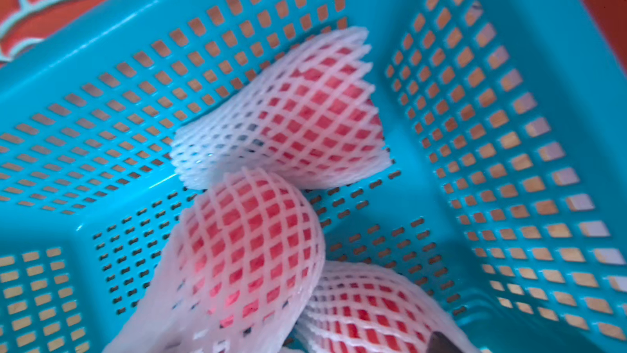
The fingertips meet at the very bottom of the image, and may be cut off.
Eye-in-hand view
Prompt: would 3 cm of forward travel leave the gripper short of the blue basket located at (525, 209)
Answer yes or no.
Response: Yes.

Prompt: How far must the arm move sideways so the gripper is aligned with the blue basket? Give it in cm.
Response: 10.1 cm to the right.

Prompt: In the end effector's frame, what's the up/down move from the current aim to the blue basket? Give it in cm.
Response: 2.8 cm up.

